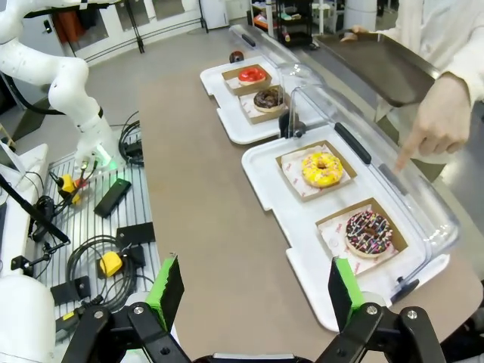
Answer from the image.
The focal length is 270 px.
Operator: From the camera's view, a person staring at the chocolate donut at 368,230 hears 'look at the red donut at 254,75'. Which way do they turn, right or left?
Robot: left
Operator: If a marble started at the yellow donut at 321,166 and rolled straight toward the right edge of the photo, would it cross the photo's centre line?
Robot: no
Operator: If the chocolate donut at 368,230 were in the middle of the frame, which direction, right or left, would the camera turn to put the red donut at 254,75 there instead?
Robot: left
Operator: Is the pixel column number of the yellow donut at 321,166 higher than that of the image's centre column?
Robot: yes
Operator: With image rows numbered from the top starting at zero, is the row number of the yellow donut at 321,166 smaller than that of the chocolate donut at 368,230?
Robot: yes
